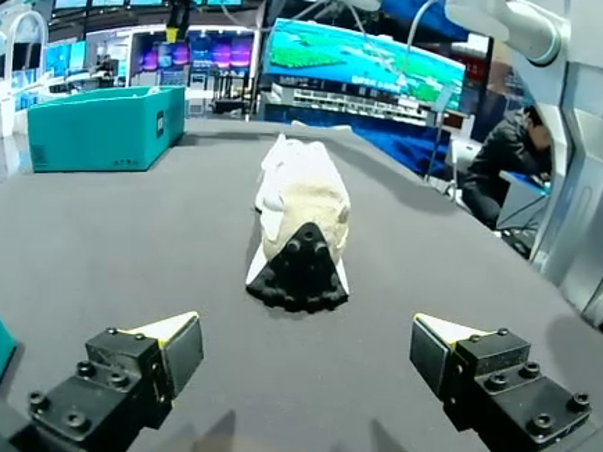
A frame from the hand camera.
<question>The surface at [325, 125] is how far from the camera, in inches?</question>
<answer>102.3</answer>
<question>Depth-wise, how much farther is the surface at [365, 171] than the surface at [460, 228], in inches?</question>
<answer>8.2</answer>
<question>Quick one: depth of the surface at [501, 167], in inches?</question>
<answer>51.0</answer>
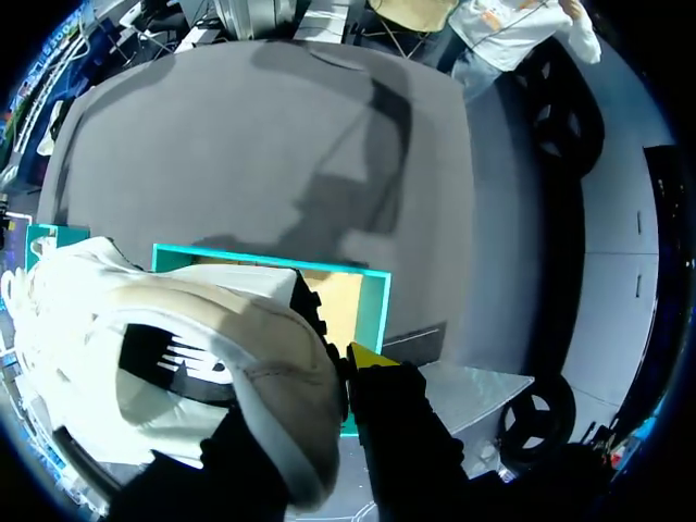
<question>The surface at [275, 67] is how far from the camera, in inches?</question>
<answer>16.5</answer>
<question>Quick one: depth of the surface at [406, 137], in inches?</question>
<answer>18.7</answer>
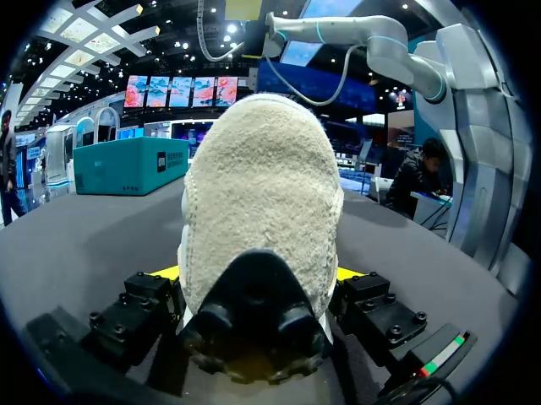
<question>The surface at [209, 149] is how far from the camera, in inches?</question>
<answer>2.4</answer>
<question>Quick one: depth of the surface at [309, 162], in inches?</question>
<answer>2.5</answer>
